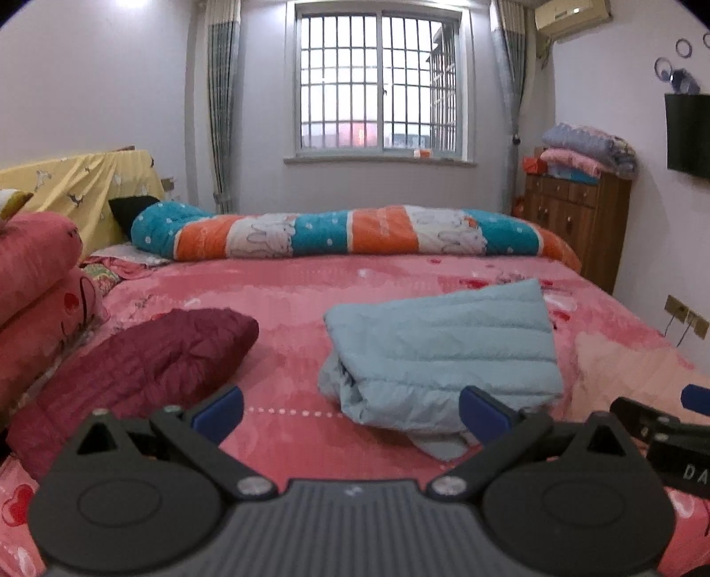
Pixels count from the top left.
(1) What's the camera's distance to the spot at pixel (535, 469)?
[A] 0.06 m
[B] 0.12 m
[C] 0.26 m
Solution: [A] 0.06 m
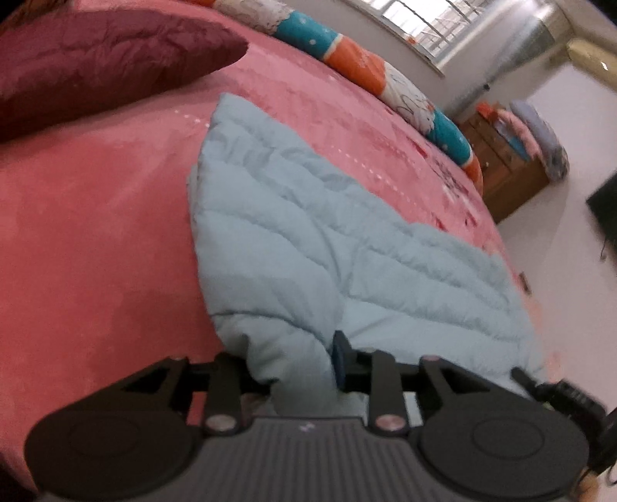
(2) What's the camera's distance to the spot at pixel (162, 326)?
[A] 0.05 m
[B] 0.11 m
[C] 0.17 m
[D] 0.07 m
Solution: [C] 0.17 m
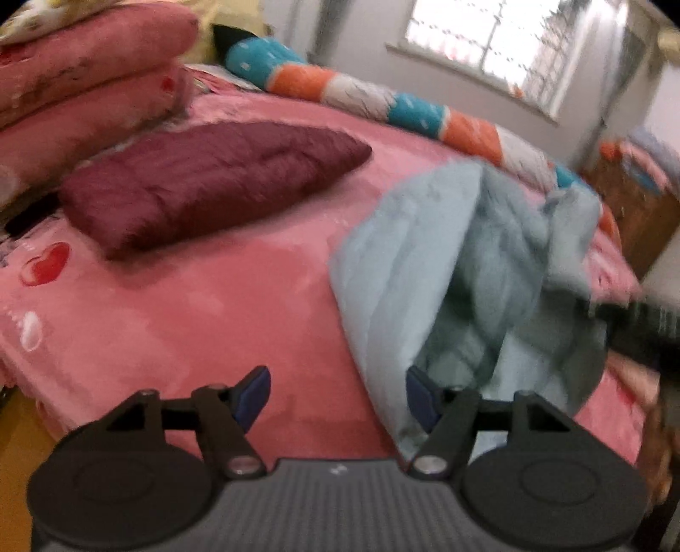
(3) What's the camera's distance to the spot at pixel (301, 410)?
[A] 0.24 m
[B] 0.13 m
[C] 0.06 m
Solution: [A] 0.24 m
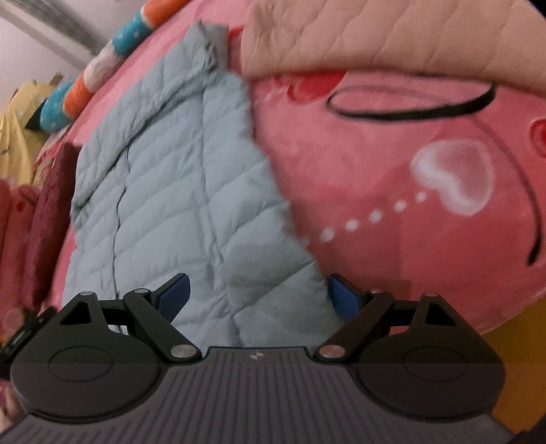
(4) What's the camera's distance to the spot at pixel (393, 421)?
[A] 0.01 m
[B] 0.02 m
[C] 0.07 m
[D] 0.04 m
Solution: [D] 0.04 m
